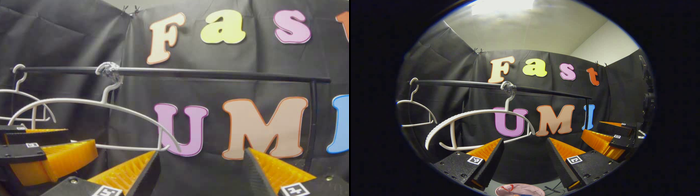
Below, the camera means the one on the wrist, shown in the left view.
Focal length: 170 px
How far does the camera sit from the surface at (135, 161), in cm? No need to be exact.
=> 13 centimeters
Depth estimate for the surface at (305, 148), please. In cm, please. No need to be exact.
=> 46 centimeters
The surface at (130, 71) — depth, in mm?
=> 311 millimeters
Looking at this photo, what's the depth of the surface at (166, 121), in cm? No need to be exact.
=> 79 centimeters
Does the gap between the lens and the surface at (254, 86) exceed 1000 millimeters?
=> No
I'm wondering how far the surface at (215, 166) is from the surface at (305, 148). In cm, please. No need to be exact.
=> 39 centimeters
